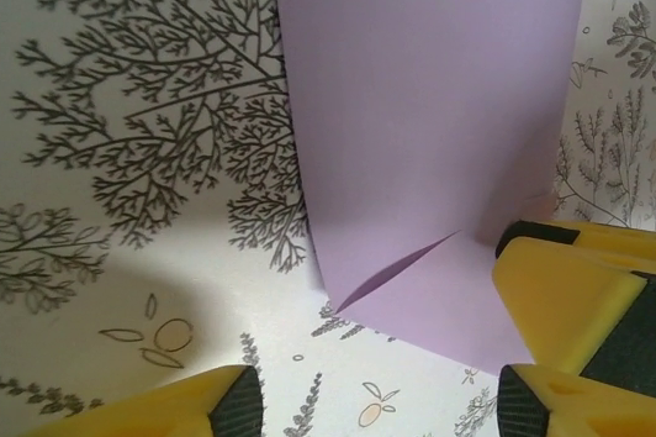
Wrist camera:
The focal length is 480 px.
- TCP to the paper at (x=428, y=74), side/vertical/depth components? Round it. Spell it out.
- Right by one centimetre, up by five centimetres and forward by five centimetres.
